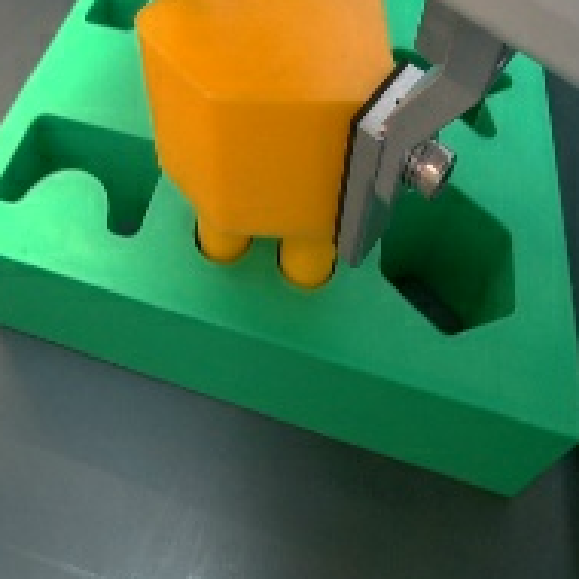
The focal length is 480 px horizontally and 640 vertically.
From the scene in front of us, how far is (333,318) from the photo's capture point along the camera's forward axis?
16.4cm

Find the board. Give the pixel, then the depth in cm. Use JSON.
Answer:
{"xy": [114, 260], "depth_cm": 16.7}

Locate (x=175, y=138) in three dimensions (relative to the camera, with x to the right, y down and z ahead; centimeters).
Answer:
(-3.3, -3.2, 13.2)

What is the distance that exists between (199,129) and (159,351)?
87 mm

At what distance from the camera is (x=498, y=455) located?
17.2 cm

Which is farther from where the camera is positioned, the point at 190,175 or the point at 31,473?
the point at 31,473

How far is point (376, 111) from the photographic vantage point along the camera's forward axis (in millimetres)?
109

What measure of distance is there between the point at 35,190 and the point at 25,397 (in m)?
0.067

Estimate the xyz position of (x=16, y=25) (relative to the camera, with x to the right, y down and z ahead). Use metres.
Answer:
(-0.180, -0.131, 0.292)

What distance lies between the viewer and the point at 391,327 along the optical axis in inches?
6.46

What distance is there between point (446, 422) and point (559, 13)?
0.396 feet

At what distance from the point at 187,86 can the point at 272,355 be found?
3.02 inches

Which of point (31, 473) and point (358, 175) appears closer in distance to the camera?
point (358, 175)

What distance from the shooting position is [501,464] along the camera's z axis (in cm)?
17.6

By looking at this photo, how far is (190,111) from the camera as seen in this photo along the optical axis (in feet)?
0.387

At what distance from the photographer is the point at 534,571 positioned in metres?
0.185

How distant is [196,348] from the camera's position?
0.575 ft

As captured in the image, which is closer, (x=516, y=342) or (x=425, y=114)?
(x=425, y=114)
